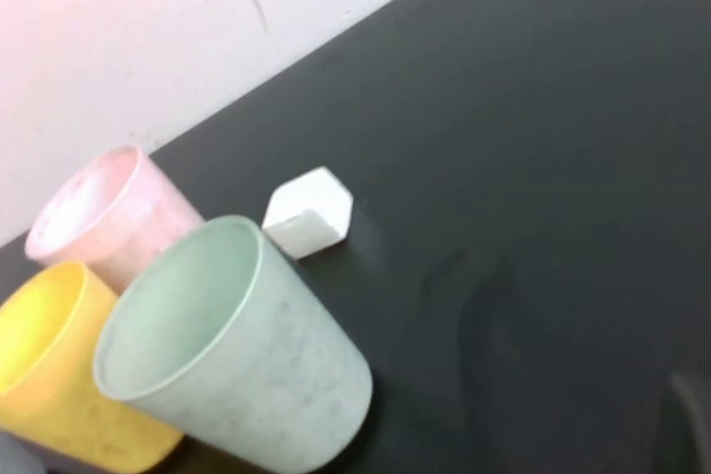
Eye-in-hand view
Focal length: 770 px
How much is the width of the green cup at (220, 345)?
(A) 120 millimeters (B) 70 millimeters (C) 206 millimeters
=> B
